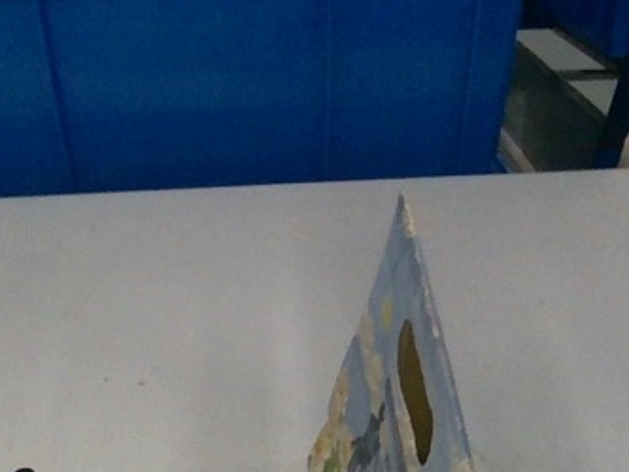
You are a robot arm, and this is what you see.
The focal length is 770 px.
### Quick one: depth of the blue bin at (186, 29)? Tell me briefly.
Depth: 51.6 cm.

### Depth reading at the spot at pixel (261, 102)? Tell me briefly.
About 54.4 cm from the camera.

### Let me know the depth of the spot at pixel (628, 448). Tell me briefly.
I'd estimate 34.4 cm.

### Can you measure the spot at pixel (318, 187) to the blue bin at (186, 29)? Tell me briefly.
Around 13.8 cm.

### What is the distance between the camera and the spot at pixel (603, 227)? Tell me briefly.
Around 47.2 cm.

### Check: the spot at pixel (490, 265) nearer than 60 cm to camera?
yes

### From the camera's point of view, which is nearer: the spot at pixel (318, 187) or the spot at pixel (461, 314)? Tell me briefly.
The spot at pixel (461, 314) sits closer.

